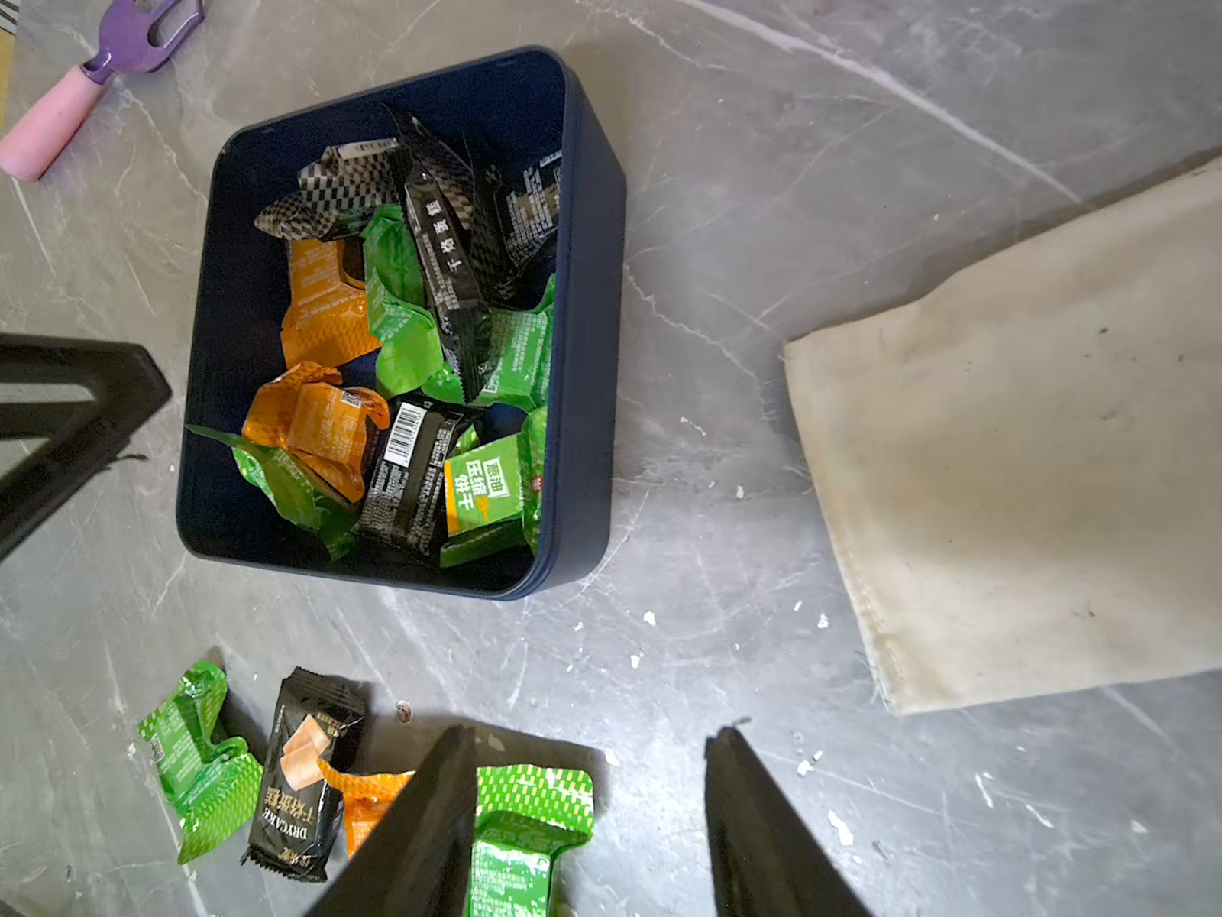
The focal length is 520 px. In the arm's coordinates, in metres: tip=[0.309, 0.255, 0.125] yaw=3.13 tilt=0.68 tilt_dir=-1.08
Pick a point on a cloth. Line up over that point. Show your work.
Cloth: pixel (1052, 425)
Spot straight below the gripper: (692, 635)
Offset right in the image ≈ 0.116 m
Offset up in the image ≈ 0.070 m
Image right, in the arm's axes = (cos(yaw), sin(yaw)) = (cos(3.13), sin(3.13)) = (-1.000, 0.012)
Image up, in the arm's axes = (-sin(yaw), cos(yaw)) = (-0.012, -1.000)
Move = offset right × image right + offset up × image up = 0.116 × (-1.000, 0.012) + 0.070 × (-0.012, -1.000) = (-0.117, -0.069) m
New position = tip + move = (0.309, 0.255) + (-0.117, -0.069) = (0.192, 0.186) m
Length of the move = √((-0.117)² + (-0.069)²) = 0.136 m
Lined up to begin with (within 0.02 m)? 0.136 ≥ 0.02, so no
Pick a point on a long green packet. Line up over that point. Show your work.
Long green packet: pixel (206, 766)
Spot straight below the gripper: (692, 635)
Offset right in the image ≈ -0.250 m
Offset up in the image ≈ -0.079 m
Image right, in the arm's axes = (cos(yaw), sin(yaw)) = (cos(3.13), sin(3.13)) = (-1.000, 0.012)
Image up, in the arm's axes = (-sin(yaw), cos(yaw)) = (-0.012, -1.000)
Move = offset right × image right + offset up × image up = -0.250 × (-1.000, 0.012) + (-0.079) × (-0.012, -1.000) = (0.251, 0.076) m
New position = tip + move = (0.309, 0.255) + (0.251, 0.076) = (0.560, 0.331) m
Length of the move = √(0.251² + 0.076²) = 0.262 m
Lined up to begin with (within 0.02 m)? 0.262 ≥ 0.02, so no
